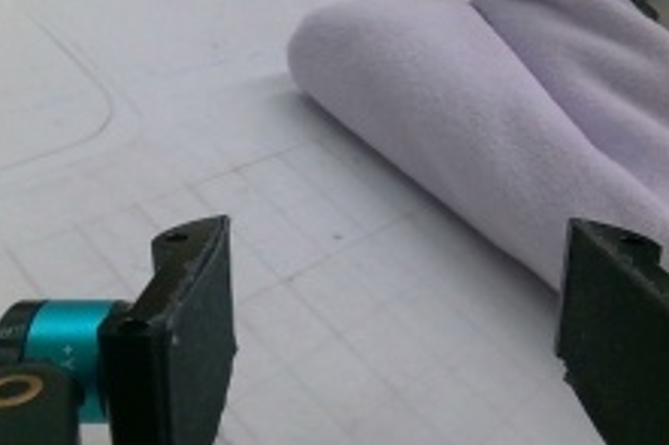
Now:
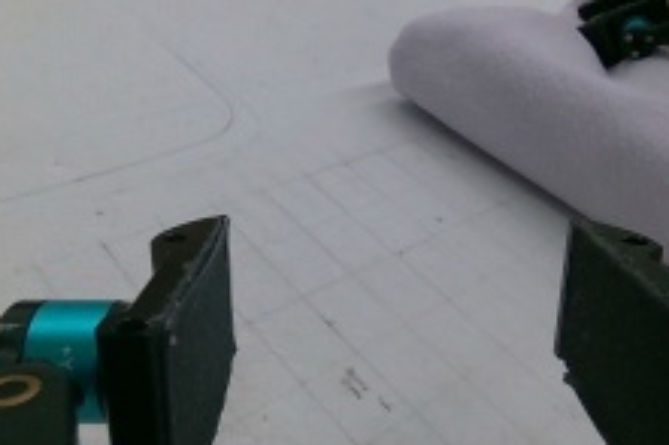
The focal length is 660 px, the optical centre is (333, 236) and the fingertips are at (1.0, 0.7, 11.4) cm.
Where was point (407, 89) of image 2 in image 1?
[307, 85]
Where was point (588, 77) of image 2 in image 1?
[505, 72]
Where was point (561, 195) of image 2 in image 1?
[463, 211]
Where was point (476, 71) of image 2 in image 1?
[385, 65]
